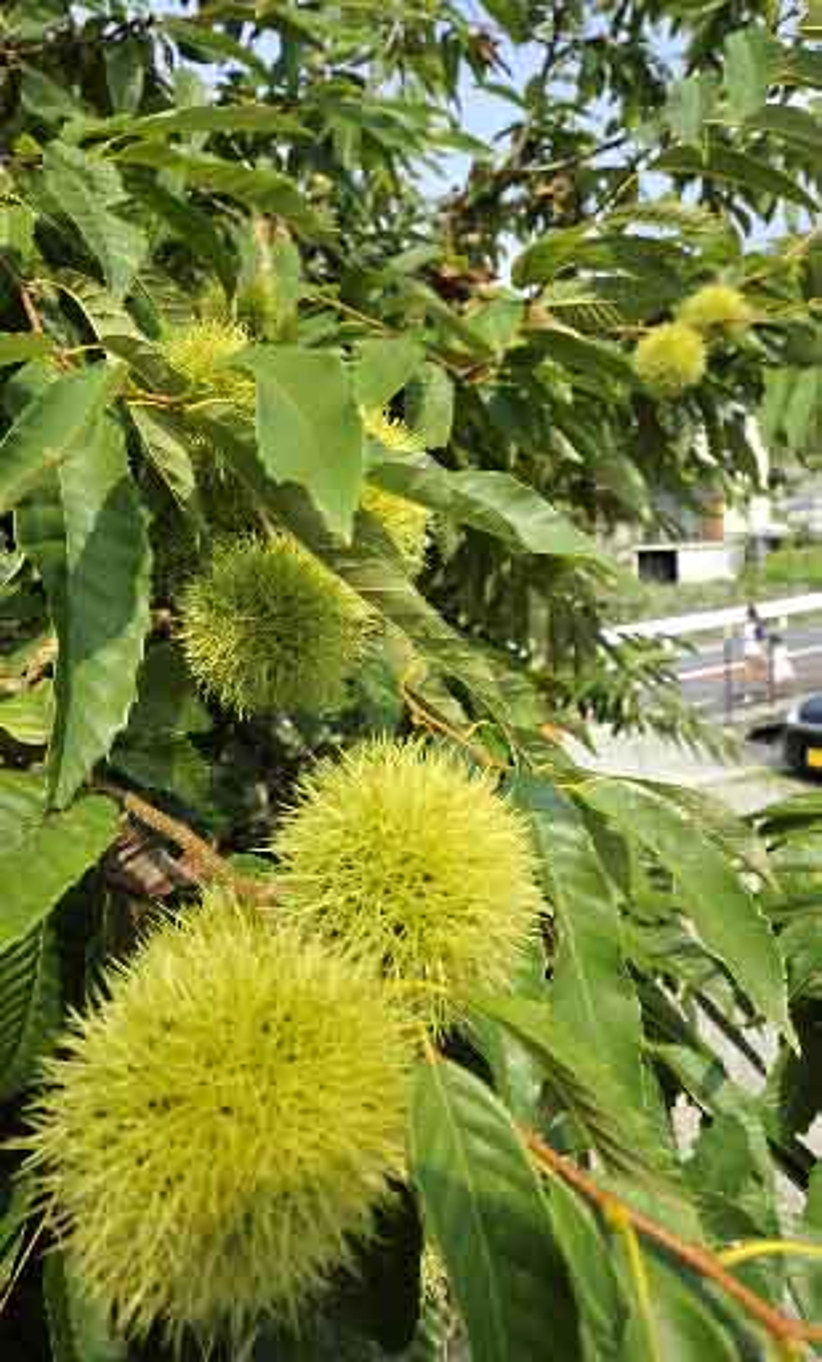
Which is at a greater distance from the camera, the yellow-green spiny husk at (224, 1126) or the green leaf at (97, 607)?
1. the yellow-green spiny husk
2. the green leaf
2.
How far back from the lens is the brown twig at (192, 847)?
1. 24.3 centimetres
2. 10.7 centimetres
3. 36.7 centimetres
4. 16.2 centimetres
3.
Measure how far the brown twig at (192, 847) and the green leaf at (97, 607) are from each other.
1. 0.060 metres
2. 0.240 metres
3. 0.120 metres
1.
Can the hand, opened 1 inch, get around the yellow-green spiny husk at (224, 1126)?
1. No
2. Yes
1.
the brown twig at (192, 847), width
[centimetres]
0.6 centimetres
